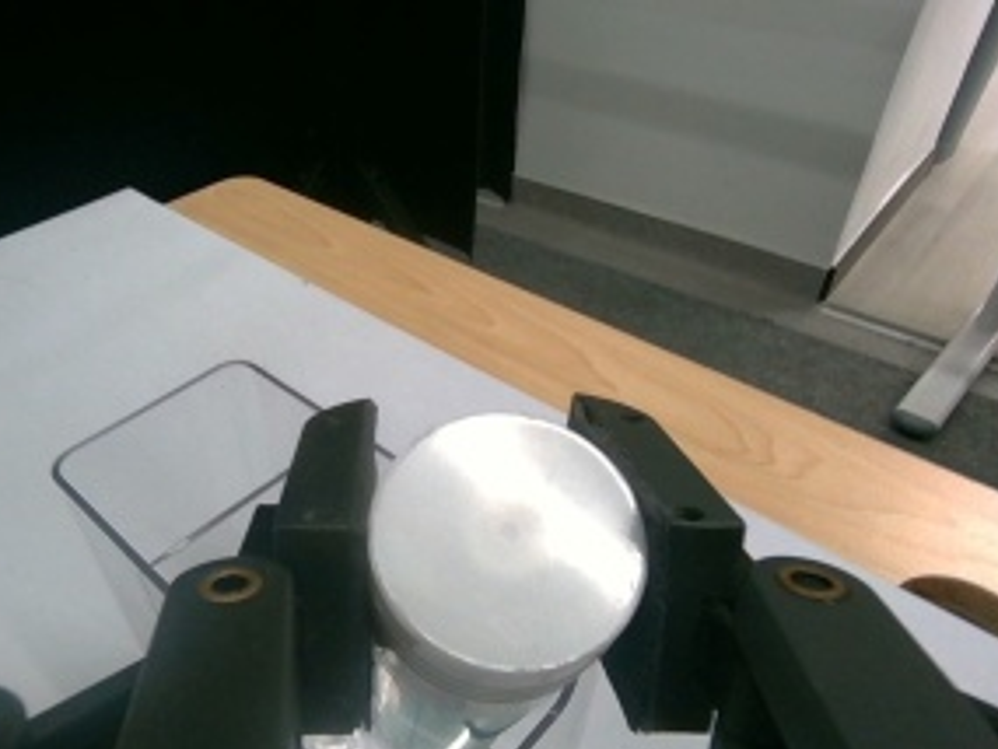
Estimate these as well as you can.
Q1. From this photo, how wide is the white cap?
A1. approximately 2.8 centimeters

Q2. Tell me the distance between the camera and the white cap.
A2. approximately 8.1 centimeters

